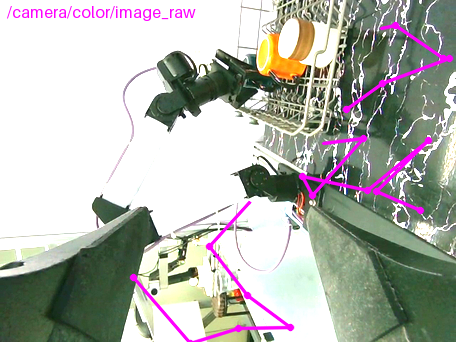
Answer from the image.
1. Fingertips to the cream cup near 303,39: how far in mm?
~426 mm
